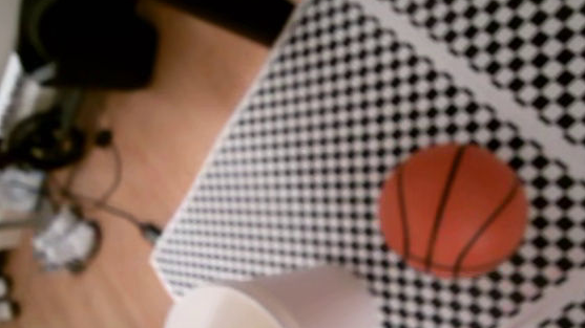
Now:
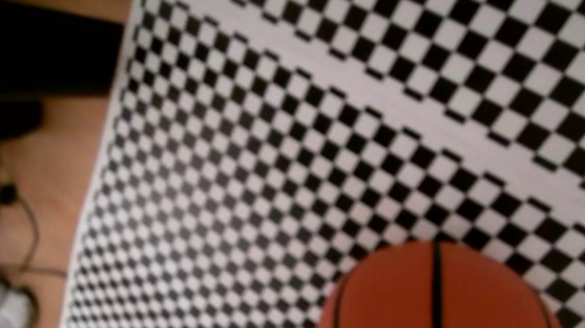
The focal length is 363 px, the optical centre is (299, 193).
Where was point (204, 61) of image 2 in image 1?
[343, 34]
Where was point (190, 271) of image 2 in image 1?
[293, 173]
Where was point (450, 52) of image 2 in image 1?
[500, 49]
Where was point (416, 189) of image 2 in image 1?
[461, 131]
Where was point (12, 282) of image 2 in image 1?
[84, 215]
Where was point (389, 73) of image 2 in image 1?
[460, 57]
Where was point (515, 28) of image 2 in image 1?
[540, 40]
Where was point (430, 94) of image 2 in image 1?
[483, 73]
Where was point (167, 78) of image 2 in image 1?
[316, 41]
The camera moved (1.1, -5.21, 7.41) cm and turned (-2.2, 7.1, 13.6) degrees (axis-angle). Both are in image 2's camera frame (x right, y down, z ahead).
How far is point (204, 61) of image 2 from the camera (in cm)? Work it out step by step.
Match in image 1: (343, 34)
Lens distortion: small
Without the rotation = (343, 34) rotated by (2.2, -7.1, -13.6) degrees = (258, 17)
Shift in x = 258 - 204 = 54 px
Pixels from centre = 258 - 299 = -41 px
Depth = (focal length * move right - pixels from centre * move ahead) / shift = (363 * 1.1 - (-41) * 7.41) / 54 = (399.3 - (-303.81)) / 54 = 703.11 / 54 = 13.0 cm
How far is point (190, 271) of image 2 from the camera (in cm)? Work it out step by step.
Match in image 1: (293, 173)
Lens distortion: small
Without the rotation = (293, 173) rotated by (2.2, -7.1, -13.6) degrees = (242, 166)
Shift in y = 166 - 271 = -105 px
Pixels from centre = 166 - 193 = -27 px
Depth = (focal length * move down - pixels from centre * move ahead) / shift = (363 * (-5.21) - (-27) * 7.41) / (-105) = (-1891.23 - (-200.07)) / (-105) = -1691.16 / (-105) = 16.1 cm
